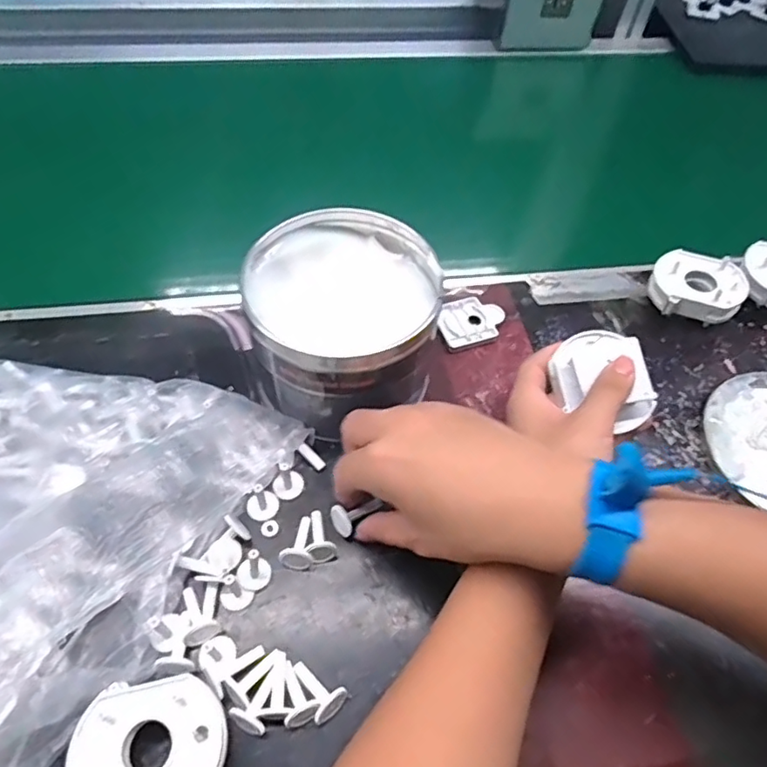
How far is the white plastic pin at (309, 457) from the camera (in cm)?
39.1
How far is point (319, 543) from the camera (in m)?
0.353
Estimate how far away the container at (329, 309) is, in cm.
40.4
